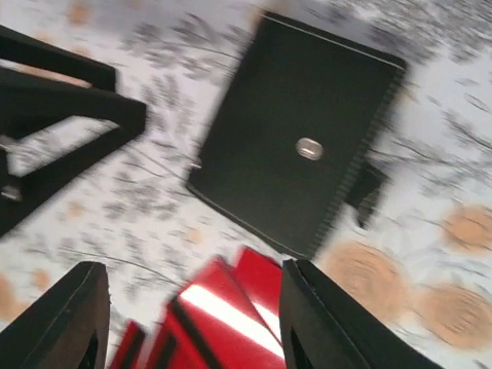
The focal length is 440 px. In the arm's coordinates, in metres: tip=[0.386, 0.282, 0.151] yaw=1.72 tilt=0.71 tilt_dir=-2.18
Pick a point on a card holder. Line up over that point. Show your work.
Card holder: pixel (280, 169)
Going straight down, the gripper lands at: (353, 201)
Error right in the picture ≈ -0.031 m
Error up in the picture ≈ 0.016 m
Picture right, in the arm's axes = (cos(yaw), sin(yaw)) = (cos(1.72), sin(1.72)) = (-0.149, 0.989)
Picture up, in the arm's axes = (-sin(yaw), cos(yaw)) = (-0.989, -0.149)
Move = error right × picture right + error up × picture up = -0.031 × (-0.149, 0.989) + 0.016 × (-0.989, -0.149) = (-0.011, -0.033) m
Target = tip + move = (0.386, 0.282) + (-0.011, -0.033) = (0.375, 0.249) m
Length of the move = √((-0.011)² + (-0.033)²) = 0.035 m
Lined up before the move (within 0.02 m)? 0.035 ≥ 0.02, so no
